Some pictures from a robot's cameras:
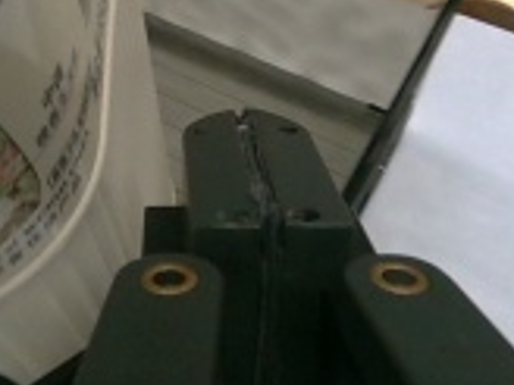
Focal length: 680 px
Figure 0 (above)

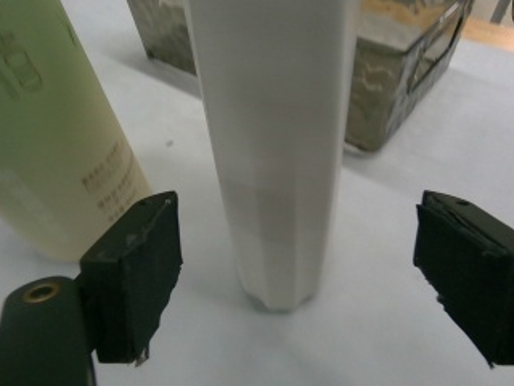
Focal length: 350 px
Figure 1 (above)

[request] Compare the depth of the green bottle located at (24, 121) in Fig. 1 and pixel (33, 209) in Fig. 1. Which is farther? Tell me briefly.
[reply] pixel (33, 209) in Fig. 1
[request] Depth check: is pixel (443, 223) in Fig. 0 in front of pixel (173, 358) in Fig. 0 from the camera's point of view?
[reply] No.
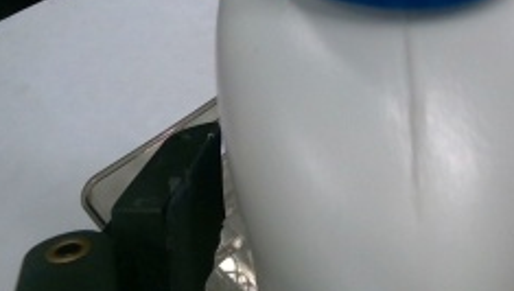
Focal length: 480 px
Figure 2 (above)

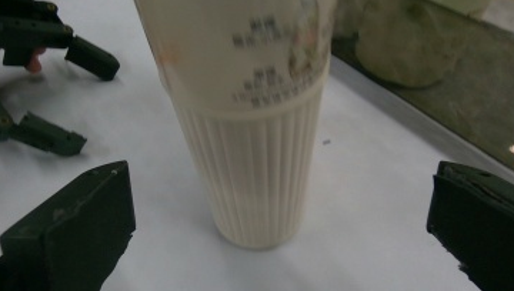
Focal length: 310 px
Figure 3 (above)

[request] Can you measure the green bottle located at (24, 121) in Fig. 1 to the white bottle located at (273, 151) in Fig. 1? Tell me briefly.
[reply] Roughly 0.102 metres.
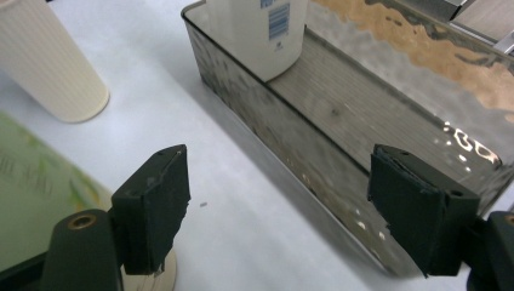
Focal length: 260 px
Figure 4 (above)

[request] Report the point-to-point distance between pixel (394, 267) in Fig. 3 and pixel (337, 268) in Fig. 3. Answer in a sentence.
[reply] The distance is about 0.031 metres.
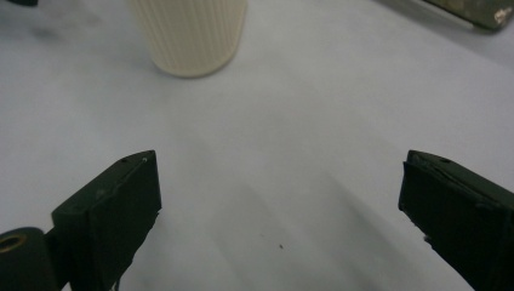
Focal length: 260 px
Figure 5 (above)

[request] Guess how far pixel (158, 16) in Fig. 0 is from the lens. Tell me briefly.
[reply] 0.253 metres or so.
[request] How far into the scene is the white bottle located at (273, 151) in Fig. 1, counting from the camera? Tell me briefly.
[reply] 0.106 metres from the camera.
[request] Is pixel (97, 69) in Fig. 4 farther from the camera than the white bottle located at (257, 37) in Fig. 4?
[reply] Yes.
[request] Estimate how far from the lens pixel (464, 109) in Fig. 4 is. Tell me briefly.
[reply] Close to 0.228 metres.
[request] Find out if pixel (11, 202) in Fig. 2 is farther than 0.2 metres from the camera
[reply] Yes.
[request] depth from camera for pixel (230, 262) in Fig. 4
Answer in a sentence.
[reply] It's 0.190 metres away.
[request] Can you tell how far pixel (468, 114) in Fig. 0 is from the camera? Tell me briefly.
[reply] Estimated at 0.236 metres.
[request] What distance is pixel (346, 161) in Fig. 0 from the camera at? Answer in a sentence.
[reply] Pixel (346, 161) in Fig. 0 sits about 0.225 metres away.
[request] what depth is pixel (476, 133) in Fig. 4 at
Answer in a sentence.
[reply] It's about 0.230 metres away.
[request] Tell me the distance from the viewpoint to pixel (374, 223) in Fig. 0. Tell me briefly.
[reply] Somewhere near 0.216 metres.
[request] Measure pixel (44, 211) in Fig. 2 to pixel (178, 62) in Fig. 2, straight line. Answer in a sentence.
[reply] My estimate is 0.138 metres.
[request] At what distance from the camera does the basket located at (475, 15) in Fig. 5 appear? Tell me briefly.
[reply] About 0.164 metres from the camera.
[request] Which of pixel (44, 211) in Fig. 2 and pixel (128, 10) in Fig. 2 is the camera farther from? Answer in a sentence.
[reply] The farther one is pixel (128, 10) in Fig. 2.
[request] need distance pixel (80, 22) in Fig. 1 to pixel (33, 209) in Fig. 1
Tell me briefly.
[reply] Around 0.342 metres, point to point.
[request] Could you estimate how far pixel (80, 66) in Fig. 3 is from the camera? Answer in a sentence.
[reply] That's 0.265 metres.
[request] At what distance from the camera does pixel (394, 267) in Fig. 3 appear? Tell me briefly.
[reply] 0.170 metres or so.
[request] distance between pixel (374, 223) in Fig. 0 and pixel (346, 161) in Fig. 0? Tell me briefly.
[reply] Best guess: 0.023 metres.
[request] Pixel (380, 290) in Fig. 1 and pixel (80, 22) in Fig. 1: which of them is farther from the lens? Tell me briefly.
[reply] Probably pixel (80, 22) in Fig. 1.
